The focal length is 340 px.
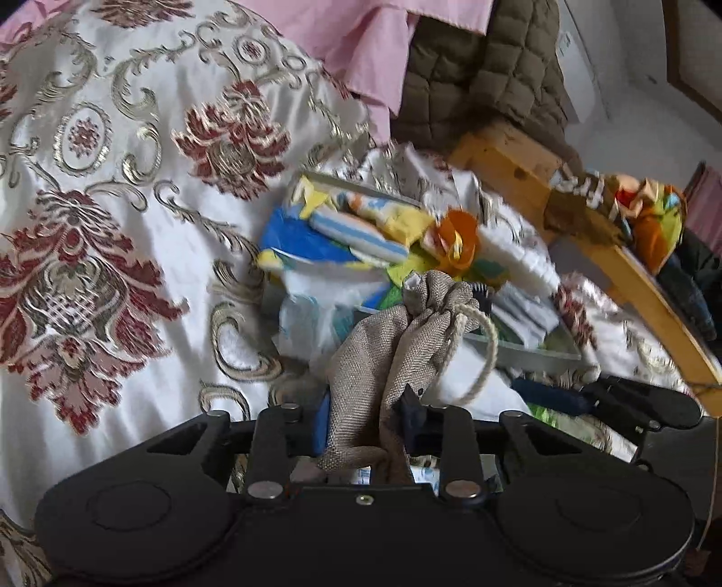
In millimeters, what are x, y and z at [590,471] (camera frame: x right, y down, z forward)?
(50, 35, 56)

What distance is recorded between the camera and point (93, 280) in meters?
0.16

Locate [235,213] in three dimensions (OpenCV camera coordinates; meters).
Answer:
(-0.136, -0.104, 0.327)

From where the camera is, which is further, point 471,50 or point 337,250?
point 471,50

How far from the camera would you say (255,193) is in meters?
0.38

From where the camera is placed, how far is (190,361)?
0.19 meters

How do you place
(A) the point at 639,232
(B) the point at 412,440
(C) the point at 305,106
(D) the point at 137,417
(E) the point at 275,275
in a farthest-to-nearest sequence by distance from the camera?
1. (A) the point at 639,232
2. (C) the point at 305,106
3. (E) the point at 275,275
4. (D) the point at 137,417
5. (B) the point at 412,440

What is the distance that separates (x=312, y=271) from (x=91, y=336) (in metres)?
0.14

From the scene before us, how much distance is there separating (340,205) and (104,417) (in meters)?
0.34

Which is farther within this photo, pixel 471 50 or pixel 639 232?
pixel 471 50

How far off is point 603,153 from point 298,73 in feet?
9.60

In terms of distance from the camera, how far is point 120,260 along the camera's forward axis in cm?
17.9

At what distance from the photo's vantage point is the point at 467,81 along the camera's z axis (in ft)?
2.04

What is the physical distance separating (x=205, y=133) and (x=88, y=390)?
33.3 centimetres

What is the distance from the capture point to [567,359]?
33.1 centimetres

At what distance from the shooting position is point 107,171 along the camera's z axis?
0.749 ft

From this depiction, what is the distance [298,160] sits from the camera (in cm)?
43.7

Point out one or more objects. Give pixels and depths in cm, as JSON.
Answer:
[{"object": "beige burlap drawstring bag", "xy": [397, 334], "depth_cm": 16.4}]
